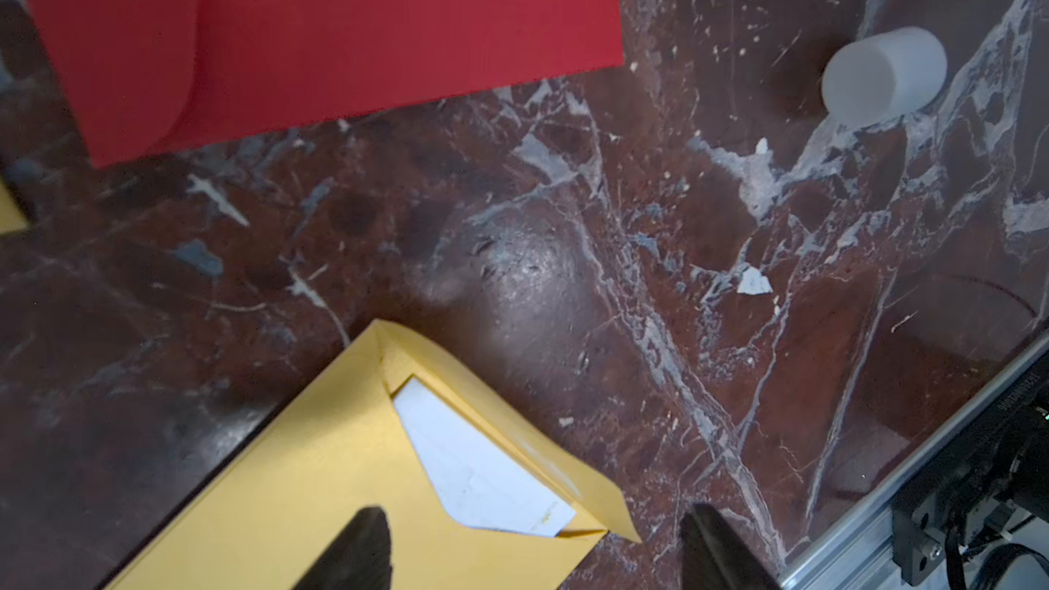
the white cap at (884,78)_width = 2.2 cm
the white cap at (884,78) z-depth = 13.9 cm
